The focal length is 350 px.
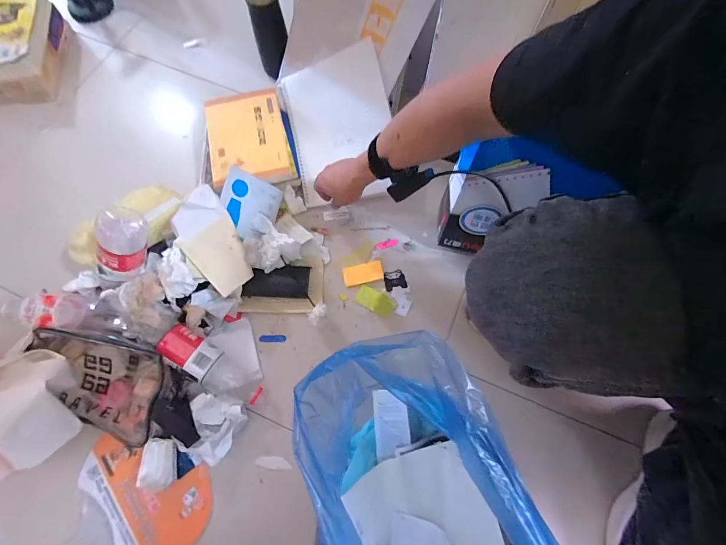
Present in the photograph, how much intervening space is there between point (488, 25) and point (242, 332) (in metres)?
0.61

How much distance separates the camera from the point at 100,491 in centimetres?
52.8

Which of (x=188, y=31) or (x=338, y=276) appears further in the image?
(x=188, y=31)

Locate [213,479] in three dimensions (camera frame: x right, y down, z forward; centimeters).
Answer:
(-23.5, 32.7, 55.1)

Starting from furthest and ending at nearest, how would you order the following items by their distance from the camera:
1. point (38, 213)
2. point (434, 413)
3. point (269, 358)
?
point (38, 213), point (269, 358), point (434, 413)

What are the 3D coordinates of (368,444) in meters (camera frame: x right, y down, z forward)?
(0.006, 0.222, 0.453)

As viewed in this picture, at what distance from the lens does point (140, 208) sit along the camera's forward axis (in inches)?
23.53

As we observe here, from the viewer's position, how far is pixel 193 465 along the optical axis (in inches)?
21.91

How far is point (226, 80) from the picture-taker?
2.497 feet

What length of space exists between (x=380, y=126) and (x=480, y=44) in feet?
0.70

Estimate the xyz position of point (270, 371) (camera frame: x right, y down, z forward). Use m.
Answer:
(-0.162, 0.173, 0.612)

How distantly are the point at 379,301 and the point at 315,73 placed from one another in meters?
0.45

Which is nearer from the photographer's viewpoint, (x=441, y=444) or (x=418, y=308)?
(x=441, y=444)

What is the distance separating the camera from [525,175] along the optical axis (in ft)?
1.61

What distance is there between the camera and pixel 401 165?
47.7cm

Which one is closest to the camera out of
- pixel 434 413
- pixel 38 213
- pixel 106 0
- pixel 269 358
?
pixel 434 413

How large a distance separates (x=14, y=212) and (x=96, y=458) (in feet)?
1.64

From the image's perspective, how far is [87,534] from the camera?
0.52 meters

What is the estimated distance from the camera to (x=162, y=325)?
593 mm

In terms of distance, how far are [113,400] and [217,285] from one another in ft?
0.79

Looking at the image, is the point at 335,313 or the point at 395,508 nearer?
the point at 395,508

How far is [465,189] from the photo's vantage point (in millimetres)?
535

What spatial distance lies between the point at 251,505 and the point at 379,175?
21.35 inches
